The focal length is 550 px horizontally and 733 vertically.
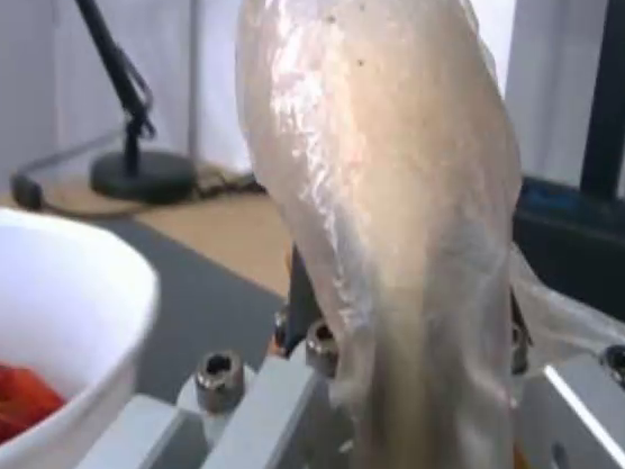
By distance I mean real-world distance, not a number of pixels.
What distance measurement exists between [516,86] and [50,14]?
89.5cm

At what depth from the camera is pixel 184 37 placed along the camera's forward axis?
89.2 cm

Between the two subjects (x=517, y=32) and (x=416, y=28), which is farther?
(x=517, y=32)

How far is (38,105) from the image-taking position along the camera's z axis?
42.81 inches

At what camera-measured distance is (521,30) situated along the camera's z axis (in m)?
0.620

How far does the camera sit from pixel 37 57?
42.04 inches

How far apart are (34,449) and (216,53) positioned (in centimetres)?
77.1

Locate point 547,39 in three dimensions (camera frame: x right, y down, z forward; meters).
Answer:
(0.303, -0.188, 0.682)

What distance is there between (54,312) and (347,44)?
28.3 centimetres

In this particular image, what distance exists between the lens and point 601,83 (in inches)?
25.62

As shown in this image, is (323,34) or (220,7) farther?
(220,7)

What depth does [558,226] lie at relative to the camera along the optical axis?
1.471 ft

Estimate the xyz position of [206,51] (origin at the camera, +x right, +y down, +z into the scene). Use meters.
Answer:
(-0.177, -0.231, 0.915)

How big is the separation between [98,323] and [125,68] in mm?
520

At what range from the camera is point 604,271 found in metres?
0.433

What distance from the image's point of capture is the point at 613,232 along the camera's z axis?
437 mm

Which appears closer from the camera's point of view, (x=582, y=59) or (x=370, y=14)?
(x=370, y=14)

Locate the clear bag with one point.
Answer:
(378, 180)
